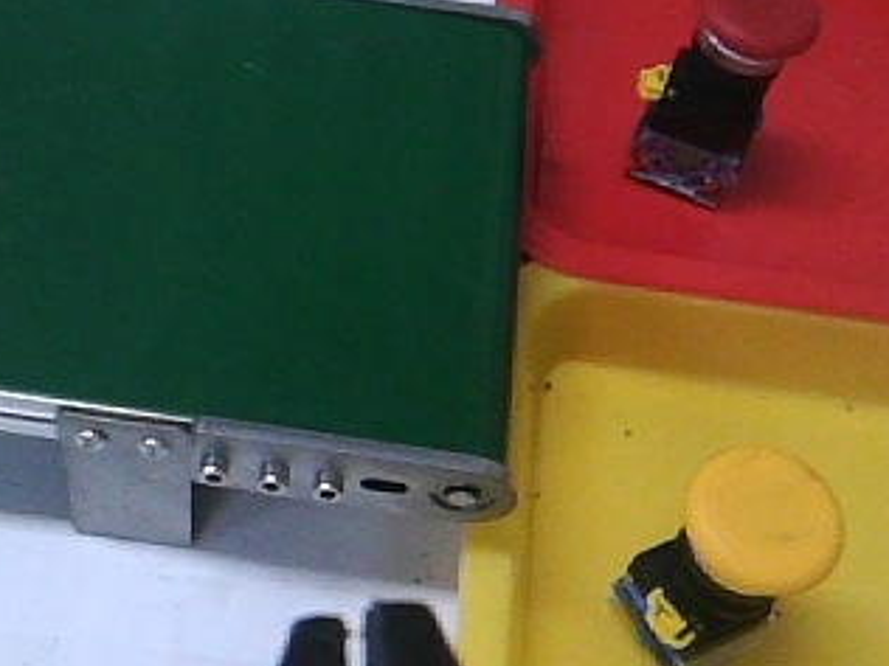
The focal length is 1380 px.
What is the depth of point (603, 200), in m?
0.467
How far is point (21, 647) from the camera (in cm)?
37.3
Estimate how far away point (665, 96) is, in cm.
44.5
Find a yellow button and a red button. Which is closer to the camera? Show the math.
Yellow button: pixel (763, 521), depth ≈ 32.8 cm
Red button: pixel (763, 9), depth ≈ 41.3 cm
Comparison: 32.8 < 41.3
Answer: yellow button
